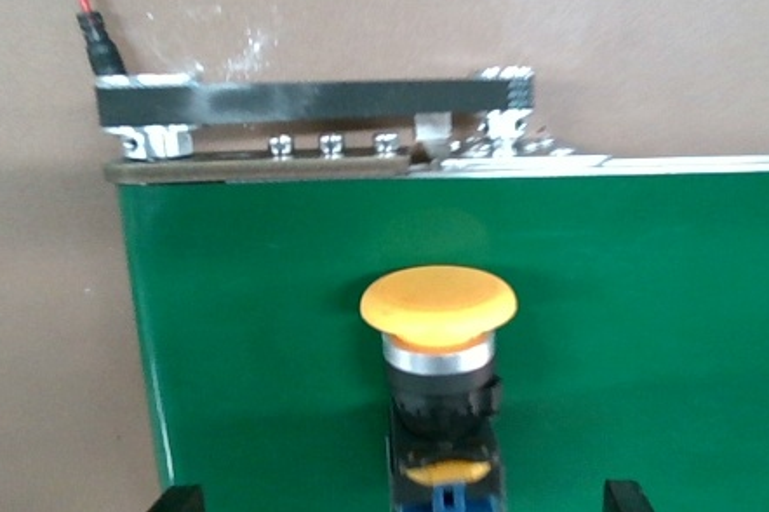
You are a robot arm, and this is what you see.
camera to the green tray at (710, 340) distance pls
I need it in centimeters. Answer: 20.2
How much length does the yellow-capped button at (435, 305) have, in centimeters? Answer: 4.0
How far is the yellow-capped button at (435, 305) from where the picture was taken, in centimeters? Answer: 16.9
